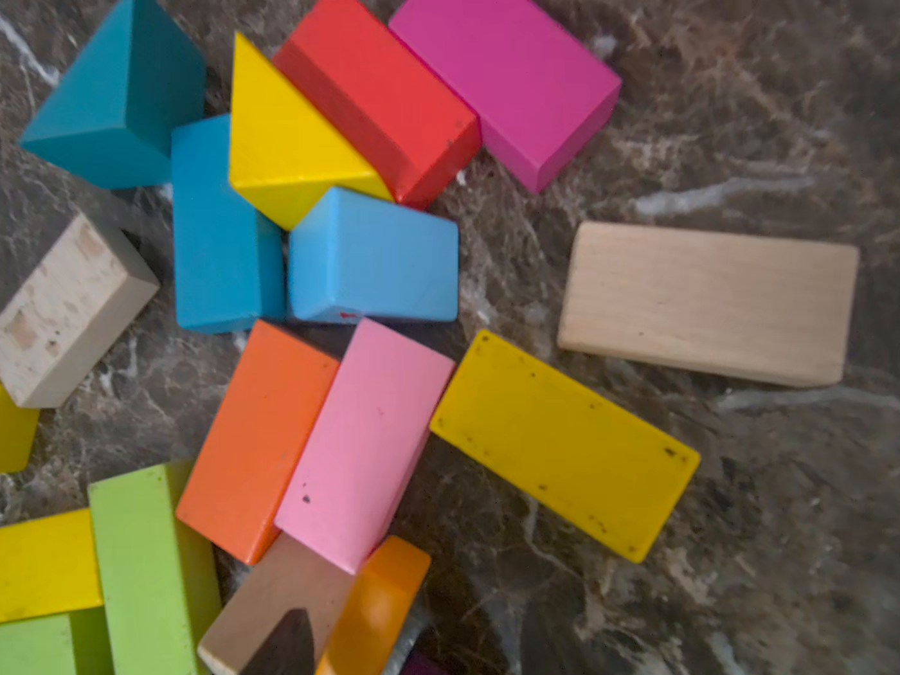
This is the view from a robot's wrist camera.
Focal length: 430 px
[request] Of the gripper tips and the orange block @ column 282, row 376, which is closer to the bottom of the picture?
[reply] the gripper tips
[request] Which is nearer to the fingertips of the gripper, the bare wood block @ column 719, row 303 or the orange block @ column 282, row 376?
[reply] the orange block
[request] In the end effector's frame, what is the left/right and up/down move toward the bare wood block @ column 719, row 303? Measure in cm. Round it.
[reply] 7 centimeters right, 6 centimeters up
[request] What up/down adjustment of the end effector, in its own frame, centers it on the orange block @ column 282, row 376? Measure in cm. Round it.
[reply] 3 centimeters up
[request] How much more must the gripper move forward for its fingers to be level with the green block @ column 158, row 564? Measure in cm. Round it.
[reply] 3 centimeters
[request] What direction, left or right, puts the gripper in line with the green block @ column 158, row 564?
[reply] left
